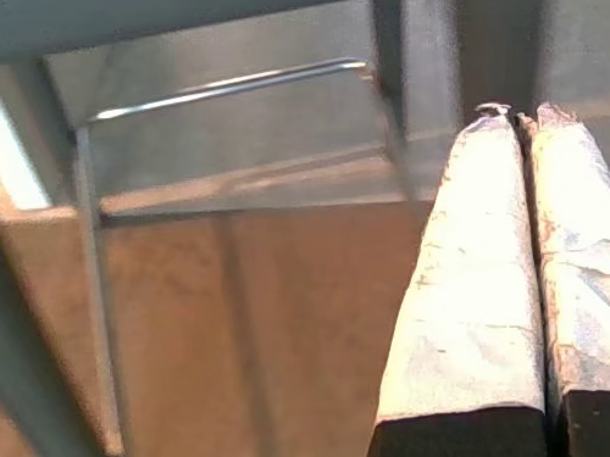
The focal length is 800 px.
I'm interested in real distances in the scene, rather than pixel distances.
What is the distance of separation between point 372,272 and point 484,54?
1.709ft

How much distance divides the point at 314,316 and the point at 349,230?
0.420 ft

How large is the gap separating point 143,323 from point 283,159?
285mm

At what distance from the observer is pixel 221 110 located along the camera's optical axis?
1.15 m

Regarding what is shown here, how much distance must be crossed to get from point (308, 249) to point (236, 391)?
19.5cm

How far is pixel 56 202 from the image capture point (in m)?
1.06

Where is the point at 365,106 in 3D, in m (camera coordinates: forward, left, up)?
(1.122, -0.088, 0.173)

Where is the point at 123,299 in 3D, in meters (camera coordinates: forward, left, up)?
(0.947, 0.198, -0.079)

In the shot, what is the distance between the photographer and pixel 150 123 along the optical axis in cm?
114.3

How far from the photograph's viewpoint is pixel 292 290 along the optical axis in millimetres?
922

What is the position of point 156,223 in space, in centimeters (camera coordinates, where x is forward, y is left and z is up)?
(101.7, 17.5, 0.7)

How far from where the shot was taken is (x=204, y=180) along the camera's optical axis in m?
1.05

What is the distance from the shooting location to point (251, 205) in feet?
3.33

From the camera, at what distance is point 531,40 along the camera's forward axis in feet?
1.36

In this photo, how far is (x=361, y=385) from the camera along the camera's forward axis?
2.728 ft

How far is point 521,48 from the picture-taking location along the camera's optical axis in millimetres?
418
